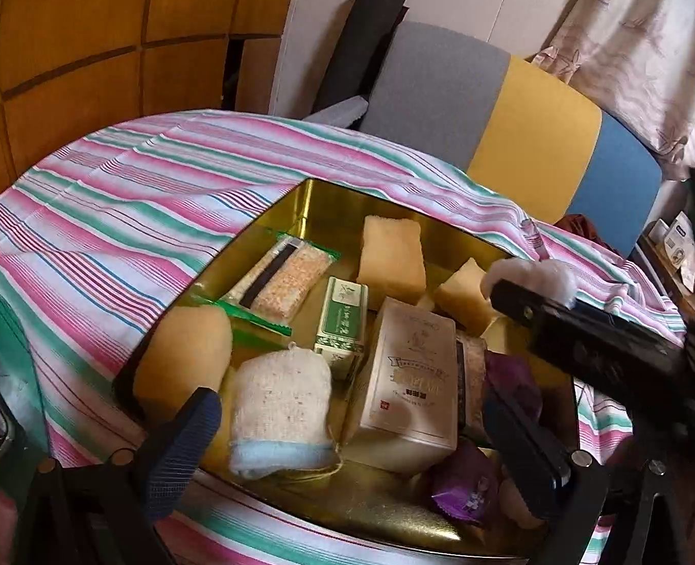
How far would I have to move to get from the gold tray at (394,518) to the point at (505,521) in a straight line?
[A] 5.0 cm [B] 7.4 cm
B
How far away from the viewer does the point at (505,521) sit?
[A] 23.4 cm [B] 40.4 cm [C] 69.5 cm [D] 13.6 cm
D
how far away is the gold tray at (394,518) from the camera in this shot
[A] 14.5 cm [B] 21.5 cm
A
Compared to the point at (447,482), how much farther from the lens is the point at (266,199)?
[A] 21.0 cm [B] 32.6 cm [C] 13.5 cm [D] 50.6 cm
A
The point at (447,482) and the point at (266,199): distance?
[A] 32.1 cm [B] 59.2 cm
A
